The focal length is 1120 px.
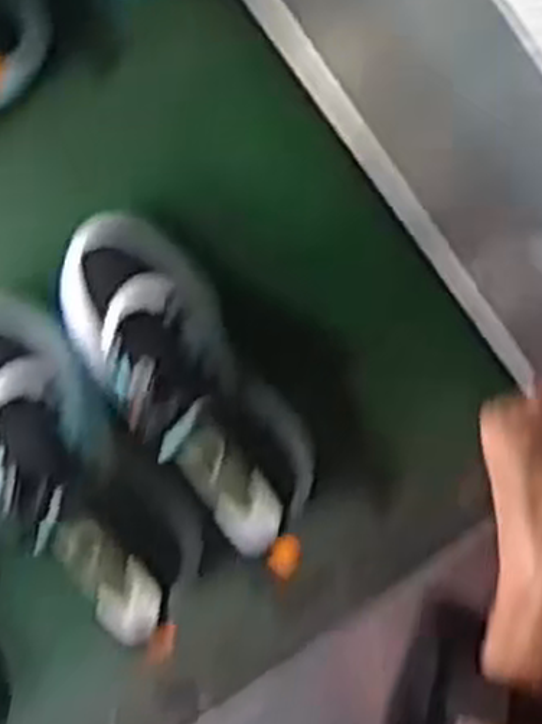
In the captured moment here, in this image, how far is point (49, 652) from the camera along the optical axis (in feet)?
2.687

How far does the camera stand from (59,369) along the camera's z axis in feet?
2.454

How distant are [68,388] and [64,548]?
0.100 metres

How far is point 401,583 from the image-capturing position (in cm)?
78.1

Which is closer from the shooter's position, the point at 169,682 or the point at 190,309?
the point at 190,309

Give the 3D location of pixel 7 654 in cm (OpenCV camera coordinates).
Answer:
(-17.3, 19.0, 82.0)

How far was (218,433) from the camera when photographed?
68.4 cm

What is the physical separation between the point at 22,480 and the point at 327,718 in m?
0.260

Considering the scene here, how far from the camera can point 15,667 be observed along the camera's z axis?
0.822m

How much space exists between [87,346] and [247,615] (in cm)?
21.4

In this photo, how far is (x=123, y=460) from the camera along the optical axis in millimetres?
737

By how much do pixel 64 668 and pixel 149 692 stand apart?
60 mm

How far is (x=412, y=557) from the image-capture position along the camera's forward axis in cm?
78.4

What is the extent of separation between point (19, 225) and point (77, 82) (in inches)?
4.21

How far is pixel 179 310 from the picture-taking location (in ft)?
2.354

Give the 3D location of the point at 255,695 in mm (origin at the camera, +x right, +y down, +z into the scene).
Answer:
(-7, 215, 788)

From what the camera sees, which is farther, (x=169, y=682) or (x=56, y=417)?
(x=169, y=682)

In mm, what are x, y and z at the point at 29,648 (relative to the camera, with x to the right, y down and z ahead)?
(-159, 187, 819)

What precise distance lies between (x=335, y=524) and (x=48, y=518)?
0.201 meters

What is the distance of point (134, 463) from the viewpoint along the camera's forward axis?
744mm
